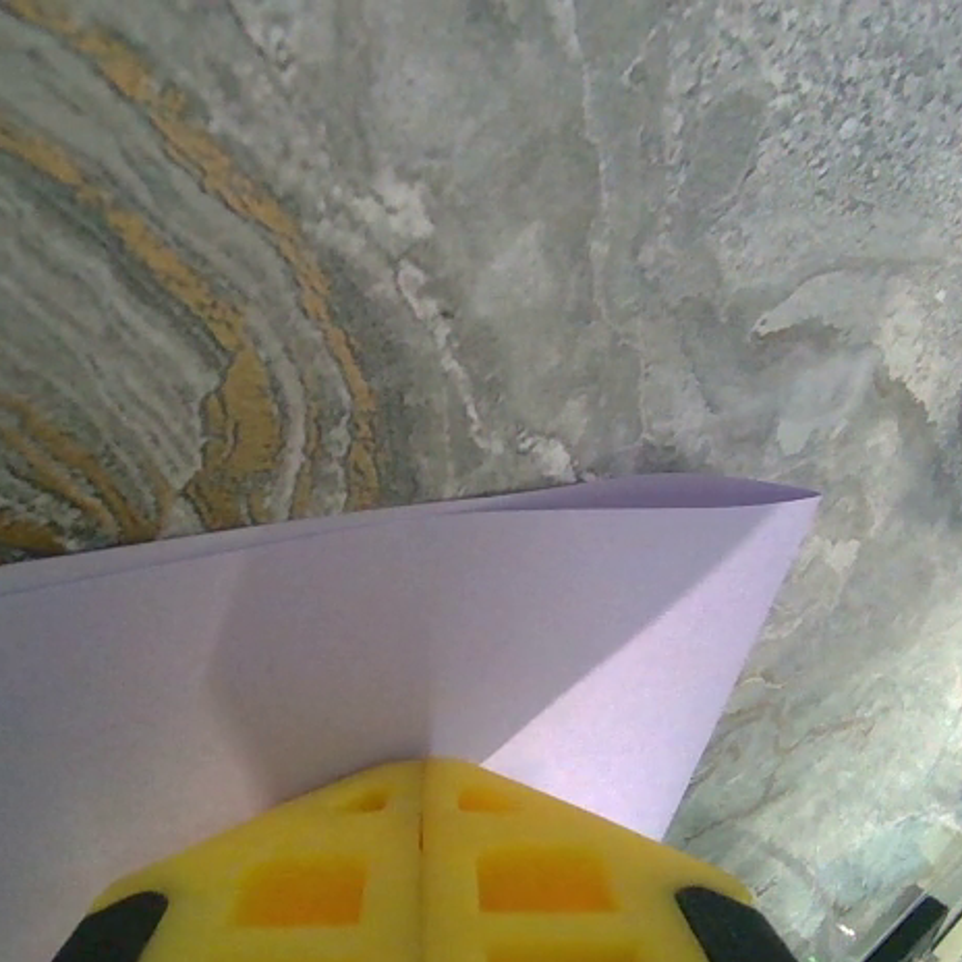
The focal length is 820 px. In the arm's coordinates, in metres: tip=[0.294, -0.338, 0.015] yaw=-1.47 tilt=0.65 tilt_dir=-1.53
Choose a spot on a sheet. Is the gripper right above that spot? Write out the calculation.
Sheet: pixel (353, 645)
Spot straight below the gripper: (408, 799)
Gap right in the picture ≈ -0.007 m
Gap up in the picture ≈ 0.026 m
Picture right, in the arm's axes = (cos(yaw), sin(yaw)) = (cos(-1.47), sin(-1.47)) = (0.101, -0.995)
Picture up, in the arm's axes = (-sin(yaw), cos(yaw)) = (0.995, 0.101)
Move = gap right * picture right + gap up * picture up = -0.007 * (0.101, -0.995) + 0.026 * (0.995, 0.101) = (0.025, 0.010) m
Target = tip + move = (0.294, -0.338) + (0.025, 0.010) = (0.319, -0.328) m
Length of the move = sqrt(0.025^2 + 0.010^2) = 0.027 m
Lined up (within 0.02 m)? 0.027 >= 0.02, so no
